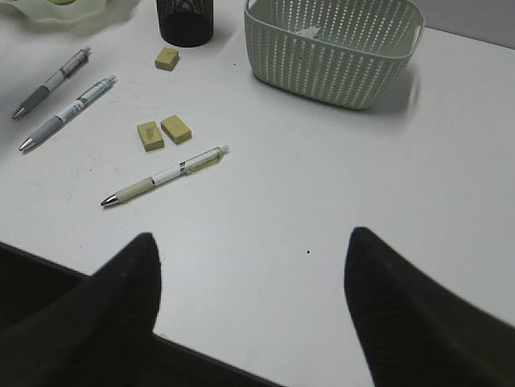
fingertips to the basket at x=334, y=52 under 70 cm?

yes

